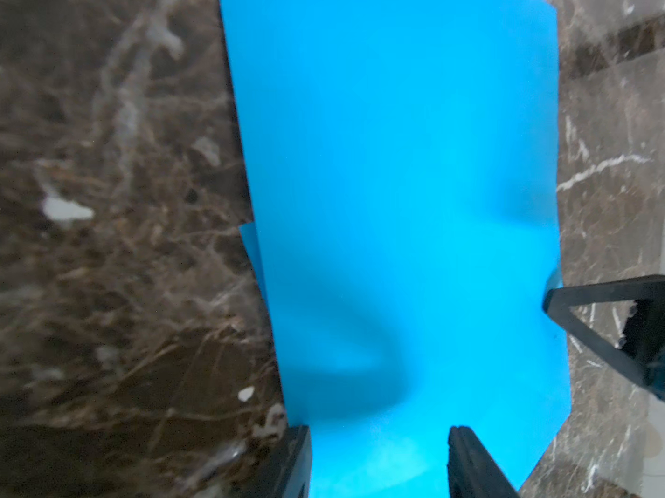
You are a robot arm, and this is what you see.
Prompt: What's the approach distance from the fingertips to the blue sheet at <395, 86>? Measure in cm. Reply in plain English.
Response: The blue sheet at <395, 86> is 6.2 cm ahead.

Prompt: How far must I translate sideways so my jaws align with the blue sheet at <395, 86>? Measure in cm. Reply in plain English.
Response: For the blue sheet at <395, 86>: 0.6 cm to the right.

Prompt: How much higher or lower than the tool line is the blue sheet at <395, 86>, as seen by the wrist camera? Measure in cm. Reply in plain English.
Response: Estimate: 9.1 cm up.

